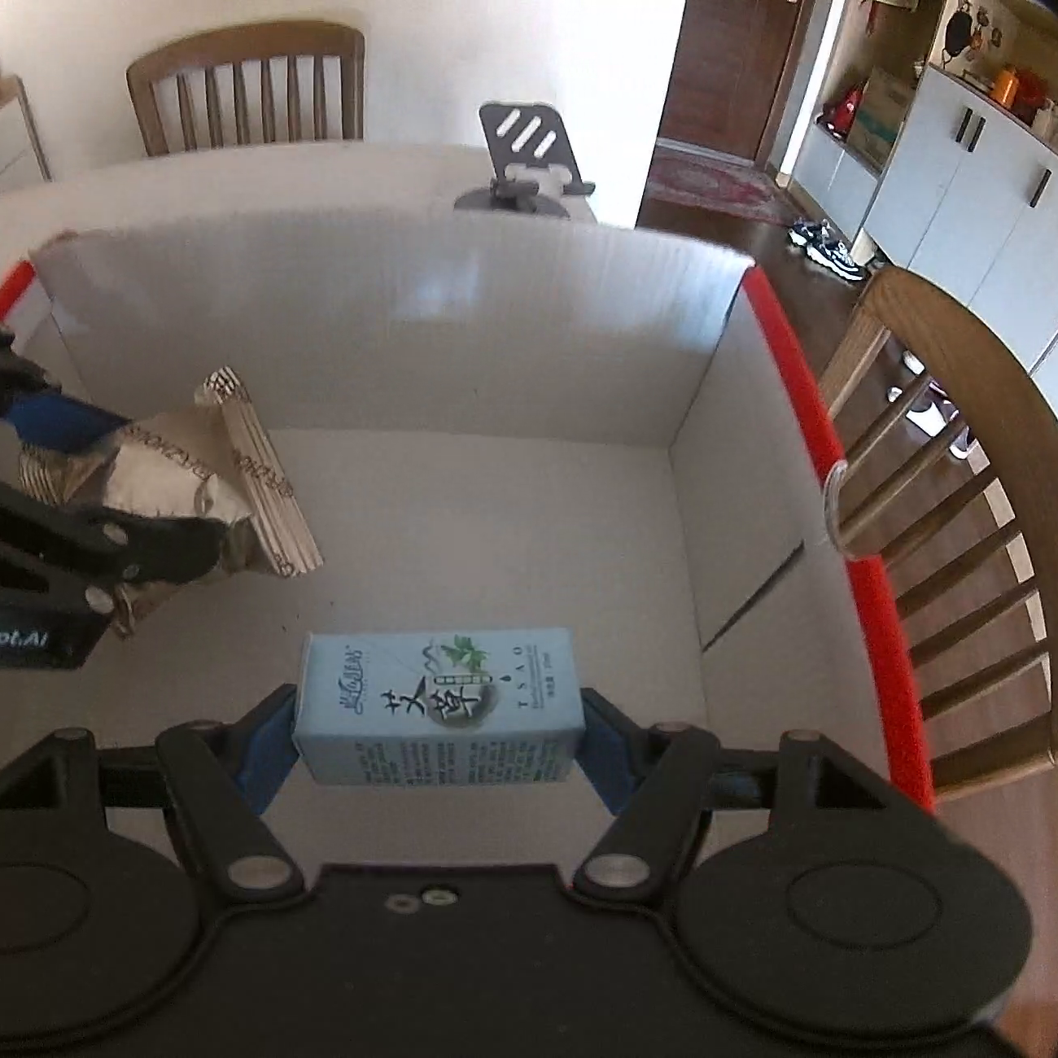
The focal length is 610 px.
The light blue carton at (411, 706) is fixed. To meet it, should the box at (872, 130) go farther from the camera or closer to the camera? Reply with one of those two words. closer
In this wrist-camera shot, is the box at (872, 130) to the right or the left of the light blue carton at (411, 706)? right
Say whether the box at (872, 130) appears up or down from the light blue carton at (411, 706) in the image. up
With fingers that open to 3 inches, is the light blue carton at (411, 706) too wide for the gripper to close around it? No
